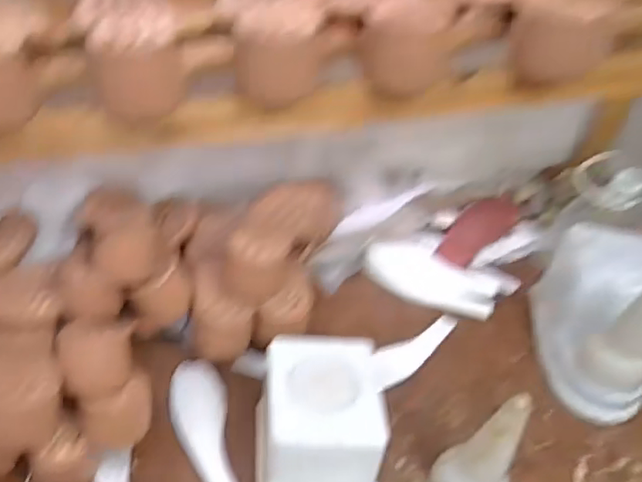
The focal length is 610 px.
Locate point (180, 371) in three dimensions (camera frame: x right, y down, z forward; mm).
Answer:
(-157, 146, 660)

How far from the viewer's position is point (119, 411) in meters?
0.547

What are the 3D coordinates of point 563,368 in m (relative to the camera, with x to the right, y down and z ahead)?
(0.266, 0.144, 0.718)

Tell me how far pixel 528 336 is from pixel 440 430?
19.8 cm

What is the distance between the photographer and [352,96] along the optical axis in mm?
523

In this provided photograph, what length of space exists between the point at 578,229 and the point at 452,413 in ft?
0.865

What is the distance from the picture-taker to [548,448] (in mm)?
669

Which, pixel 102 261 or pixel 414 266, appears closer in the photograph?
pixel 102 261

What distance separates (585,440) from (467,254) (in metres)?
0.286

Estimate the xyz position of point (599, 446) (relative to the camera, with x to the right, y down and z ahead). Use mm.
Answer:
(288, 217, 677)

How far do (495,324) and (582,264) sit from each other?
5.14 inches

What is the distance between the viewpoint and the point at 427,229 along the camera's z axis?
2.968 ft

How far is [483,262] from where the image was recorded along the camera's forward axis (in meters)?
0.872

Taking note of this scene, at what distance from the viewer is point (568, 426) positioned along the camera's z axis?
690mm

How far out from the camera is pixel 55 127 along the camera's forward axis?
437 mm

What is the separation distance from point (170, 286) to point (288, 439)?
218 mm

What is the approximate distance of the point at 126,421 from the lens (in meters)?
0.552

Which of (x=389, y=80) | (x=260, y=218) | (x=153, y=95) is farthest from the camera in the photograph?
(x=260, y=218)

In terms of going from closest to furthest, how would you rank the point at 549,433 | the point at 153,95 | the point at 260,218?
the point at 153,95
the point at 549,433
the point at 260,218

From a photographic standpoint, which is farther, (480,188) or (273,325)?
(480,188)

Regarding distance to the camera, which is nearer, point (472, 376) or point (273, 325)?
point (273, 325)

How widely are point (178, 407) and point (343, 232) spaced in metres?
0.334

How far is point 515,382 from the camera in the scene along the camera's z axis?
2.415 ft
